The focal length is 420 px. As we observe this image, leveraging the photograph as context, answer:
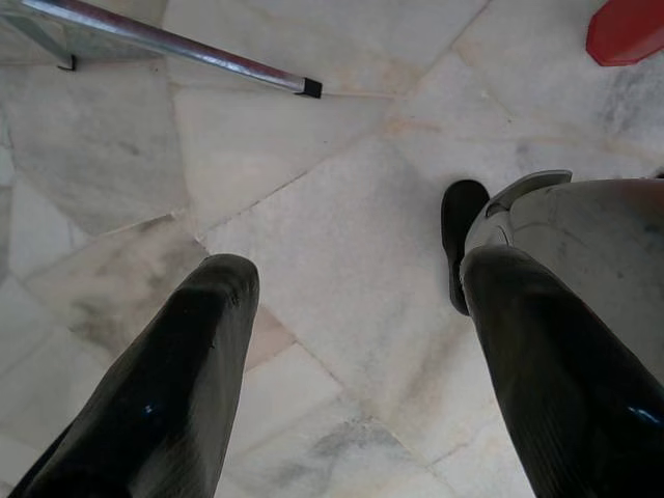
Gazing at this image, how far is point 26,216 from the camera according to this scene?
0.73 meters

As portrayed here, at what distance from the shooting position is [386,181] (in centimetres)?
62.3

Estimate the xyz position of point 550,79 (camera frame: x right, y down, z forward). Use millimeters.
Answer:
(288, -229, 570)

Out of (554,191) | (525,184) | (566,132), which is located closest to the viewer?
(554,191)

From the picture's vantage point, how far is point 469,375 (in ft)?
2.13

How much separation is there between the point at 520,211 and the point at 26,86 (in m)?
0.78

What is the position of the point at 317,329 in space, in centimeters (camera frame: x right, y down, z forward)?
(-3.0, 12.8, 67.5)

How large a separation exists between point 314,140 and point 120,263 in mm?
388

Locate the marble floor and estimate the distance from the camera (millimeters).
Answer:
(342, 209), 639 millimeters

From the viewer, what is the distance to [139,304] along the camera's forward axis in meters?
0.72

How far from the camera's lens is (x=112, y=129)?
2.200 feet

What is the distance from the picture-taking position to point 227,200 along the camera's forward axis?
0.66 meters

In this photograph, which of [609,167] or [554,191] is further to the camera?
[609,167]

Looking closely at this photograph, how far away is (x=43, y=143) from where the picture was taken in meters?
0.69

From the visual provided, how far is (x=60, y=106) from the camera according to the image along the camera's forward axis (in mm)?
677

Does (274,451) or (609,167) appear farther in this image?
(274,451)

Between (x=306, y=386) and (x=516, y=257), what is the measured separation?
2.132 ft

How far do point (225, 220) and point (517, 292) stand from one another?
627 mm
